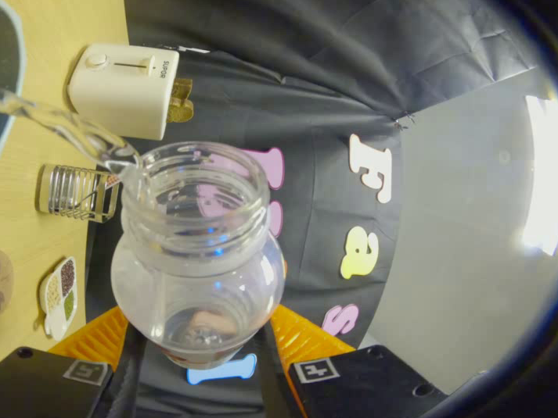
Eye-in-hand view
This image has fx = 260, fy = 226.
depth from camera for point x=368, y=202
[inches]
That's 44.1 inches.
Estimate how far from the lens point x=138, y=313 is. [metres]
The camera is 0.078 metres from point x=138, y=313.
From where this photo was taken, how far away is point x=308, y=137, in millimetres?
Somewhere near 1003 millimetres.
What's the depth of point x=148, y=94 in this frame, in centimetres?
29.9 centimetres or so.
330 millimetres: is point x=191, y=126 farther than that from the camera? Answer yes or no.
yes
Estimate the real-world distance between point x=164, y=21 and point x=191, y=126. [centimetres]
approx 48.6 centimetres
